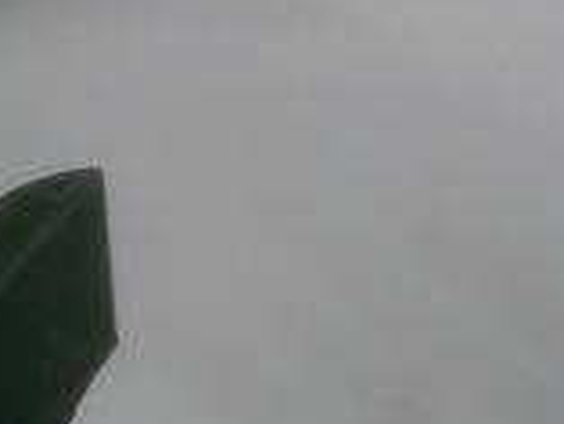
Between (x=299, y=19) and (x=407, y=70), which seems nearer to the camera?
(x=407, y=70)

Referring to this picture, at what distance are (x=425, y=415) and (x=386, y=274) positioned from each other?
0.050 metres

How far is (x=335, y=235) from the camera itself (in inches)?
10.69

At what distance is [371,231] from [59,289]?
194 mm

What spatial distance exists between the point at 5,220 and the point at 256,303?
6.81 inches

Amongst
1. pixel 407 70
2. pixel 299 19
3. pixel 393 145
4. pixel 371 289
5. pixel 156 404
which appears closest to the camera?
pixel 156 404

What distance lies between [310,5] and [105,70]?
0.318ft

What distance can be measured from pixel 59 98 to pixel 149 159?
0.054m

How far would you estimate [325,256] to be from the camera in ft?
0.875

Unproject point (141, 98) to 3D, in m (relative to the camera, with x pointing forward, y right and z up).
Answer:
(0.319, -0.056, 0.046)

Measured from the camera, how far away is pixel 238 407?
234mm

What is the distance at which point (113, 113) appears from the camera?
31.5cm

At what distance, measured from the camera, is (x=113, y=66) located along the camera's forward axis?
333mm

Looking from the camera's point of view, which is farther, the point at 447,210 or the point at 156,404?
the point at 447,210

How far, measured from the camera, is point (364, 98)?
31.4 cm

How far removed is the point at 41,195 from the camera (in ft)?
0.305

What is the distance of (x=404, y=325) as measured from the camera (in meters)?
0.249

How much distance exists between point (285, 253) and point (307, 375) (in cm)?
4.6

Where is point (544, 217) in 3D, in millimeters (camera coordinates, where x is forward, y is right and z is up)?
(273, 93, -2)

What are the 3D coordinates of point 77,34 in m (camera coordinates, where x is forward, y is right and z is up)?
(0.347, -0.090, 0.079)

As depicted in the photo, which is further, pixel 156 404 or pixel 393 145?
pixel 393 145

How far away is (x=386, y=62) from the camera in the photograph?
0.328m

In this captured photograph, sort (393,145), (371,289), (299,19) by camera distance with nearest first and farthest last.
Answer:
(371,289)
(393,145)
(299,19)
